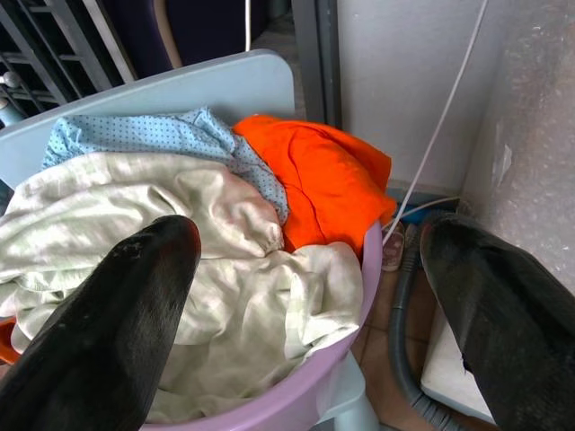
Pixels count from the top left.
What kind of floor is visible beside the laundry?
The floor is covered in brownish tiles.
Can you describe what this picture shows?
A gripper with two dark fingers is held over a purple tub of crumpled fabrics in cream, orange and dotted blue, with a grey hose on the tiled floor beside it.
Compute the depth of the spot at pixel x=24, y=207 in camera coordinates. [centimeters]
I'd estimate 33.9 centimetres.
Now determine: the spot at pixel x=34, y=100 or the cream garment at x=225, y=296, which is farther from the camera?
The spot at pixel x=34, y=100 is further.
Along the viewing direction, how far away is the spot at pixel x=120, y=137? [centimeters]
It's 39.1 centimetres away.
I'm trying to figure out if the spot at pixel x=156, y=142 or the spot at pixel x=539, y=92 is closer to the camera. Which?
The spot at pixel x=539, y=92 is nearer the lens.
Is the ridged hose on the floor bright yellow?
No, it's grey.
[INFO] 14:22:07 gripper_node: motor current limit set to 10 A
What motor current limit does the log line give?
The log line gives a motor current limit of 10 A.
